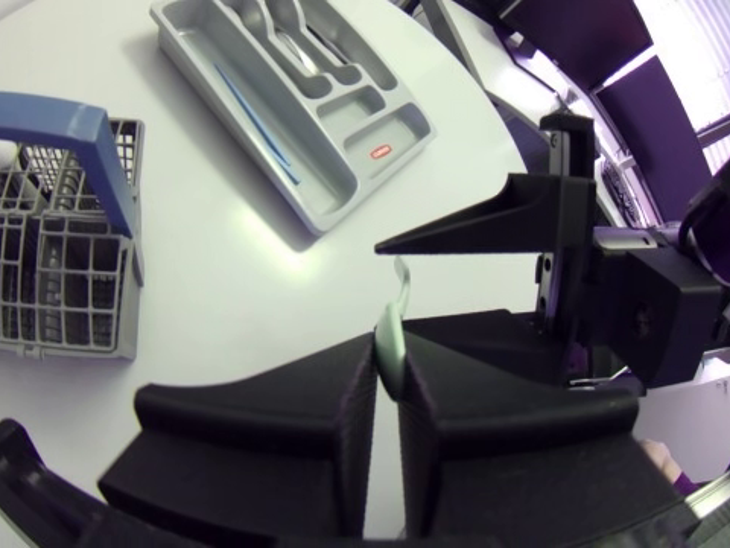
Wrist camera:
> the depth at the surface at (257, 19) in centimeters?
The surface at (257, 19) sits about 36.4 cm away.
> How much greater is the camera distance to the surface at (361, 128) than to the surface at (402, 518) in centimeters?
7.6 cm.
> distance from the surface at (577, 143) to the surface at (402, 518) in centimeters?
They're about 38.9 cm apart.
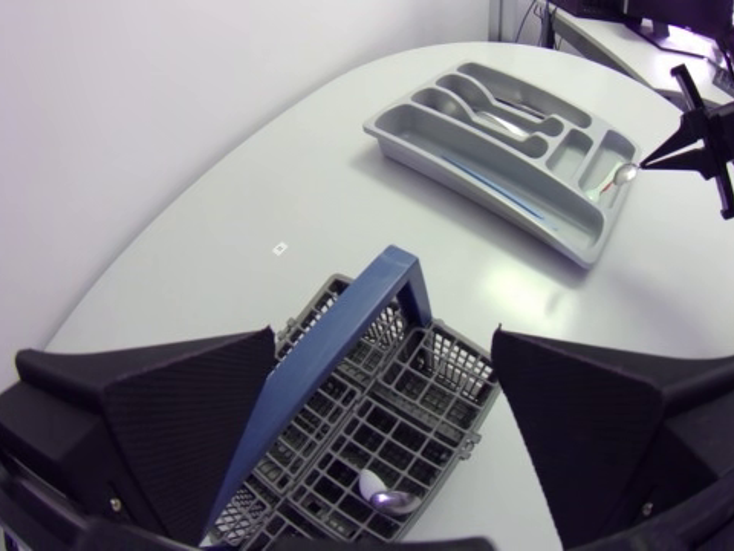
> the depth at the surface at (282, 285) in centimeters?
The surface at (282, 285) sits about 41.5 cm away.
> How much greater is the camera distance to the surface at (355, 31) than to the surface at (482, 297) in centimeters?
27.8 cm.
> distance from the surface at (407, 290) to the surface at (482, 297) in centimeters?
They're about 21.5 cm apart.
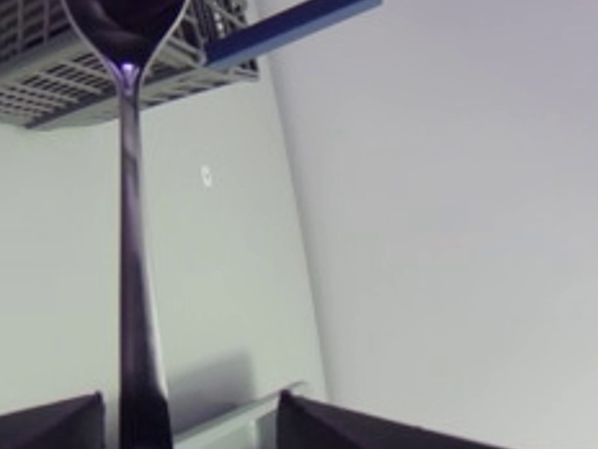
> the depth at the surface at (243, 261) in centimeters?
The surface at (243, 261) sits about 57.7 cm away.
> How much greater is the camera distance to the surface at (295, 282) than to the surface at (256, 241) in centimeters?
9.8 cm.
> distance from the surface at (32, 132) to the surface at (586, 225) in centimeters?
They're about 64.5 cm apart.
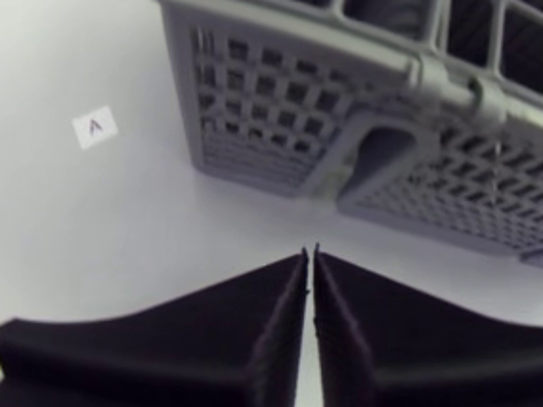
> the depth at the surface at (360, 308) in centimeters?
The surface at (360, 308) sits about 6.6 cm away.
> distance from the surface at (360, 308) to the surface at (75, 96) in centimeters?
They're about 16.5 cm apart.
